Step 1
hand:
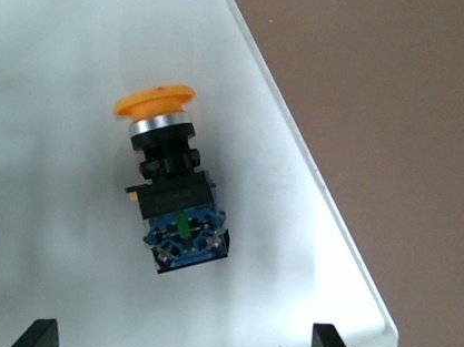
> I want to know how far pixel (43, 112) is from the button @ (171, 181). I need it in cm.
8.8 cm.
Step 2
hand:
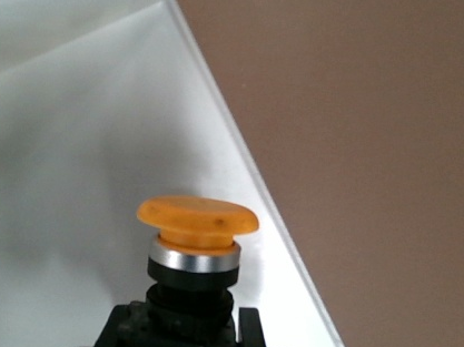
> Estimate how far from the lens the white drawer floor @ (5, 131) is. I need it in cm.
18.2 cm.
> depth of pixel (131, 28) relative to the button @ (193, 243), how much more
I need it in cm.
4.4 cm.
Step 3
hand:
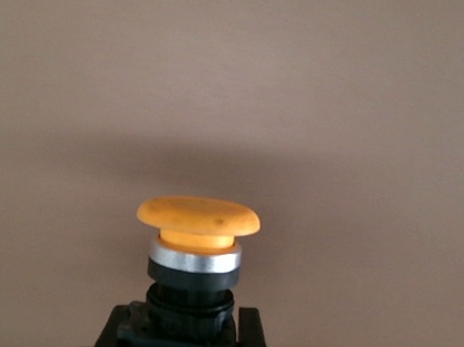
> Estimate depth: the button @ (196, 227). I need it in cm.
13.8 cm.
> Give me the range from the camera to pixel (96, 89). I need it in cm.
34.2 cm.
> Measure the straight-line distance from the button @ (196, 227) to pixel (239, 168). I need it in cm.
22.0 cm.
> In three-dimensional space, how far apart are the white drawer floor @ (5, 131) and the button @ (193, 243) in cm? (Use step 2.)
10.3 cm.
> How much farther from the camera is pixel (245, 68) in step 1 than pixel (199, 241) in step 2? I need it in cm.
8.6 cm.
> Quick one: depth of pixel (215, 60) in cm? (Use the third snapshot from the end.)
22.9 cm.
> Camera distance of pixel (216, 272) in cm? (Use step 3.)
13.8 cm.
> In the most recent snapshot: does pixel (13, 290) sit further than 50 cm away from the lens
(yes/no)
No.
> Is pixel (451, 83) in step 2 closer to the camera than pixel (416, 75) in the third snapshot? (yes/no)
No.
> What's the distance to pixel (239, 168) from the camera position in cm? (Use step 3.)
35.7 cm.
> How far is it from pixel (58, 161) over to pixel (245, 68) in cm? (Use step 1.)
11.2 cm.
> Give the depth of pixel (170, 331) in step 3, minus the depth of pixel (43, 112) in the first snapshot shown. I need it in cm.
-9.4 cm.
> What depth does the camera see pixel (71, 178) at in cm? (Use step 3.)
35.3 cm.
